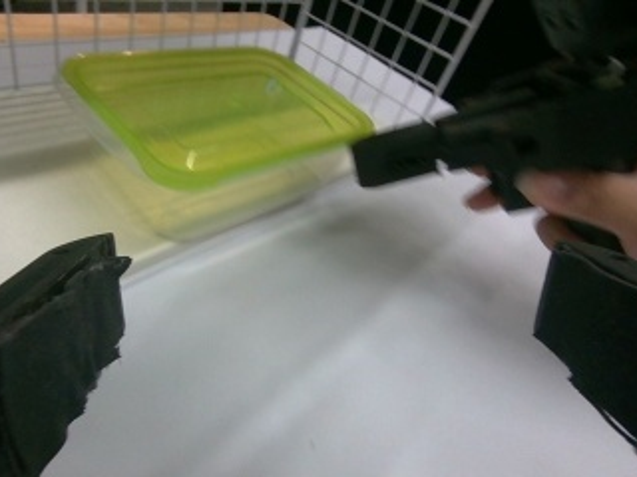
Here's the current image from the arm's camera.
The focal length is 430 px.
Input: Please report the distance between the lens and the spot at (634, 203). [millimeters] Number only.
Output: 191
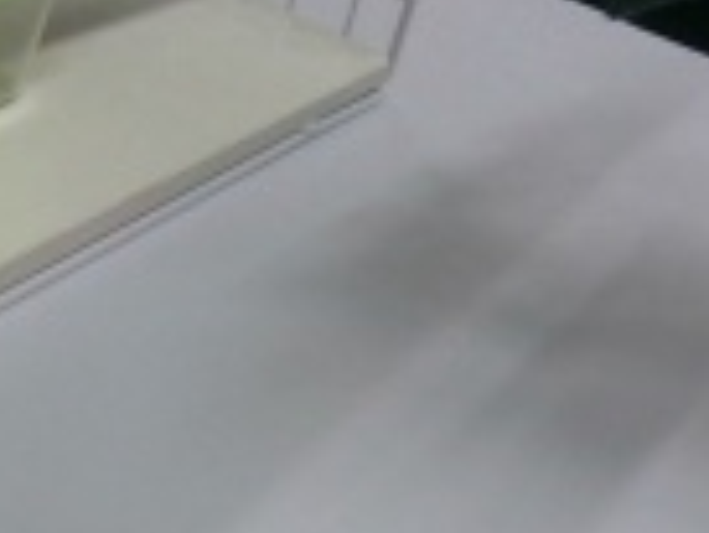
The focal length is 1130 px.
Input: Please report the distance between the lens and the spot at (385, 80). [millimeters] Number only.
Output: 437
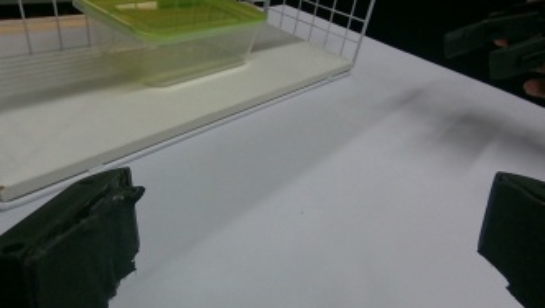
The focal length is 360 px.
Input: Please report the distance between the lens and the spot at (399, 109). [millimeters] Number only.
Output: 399
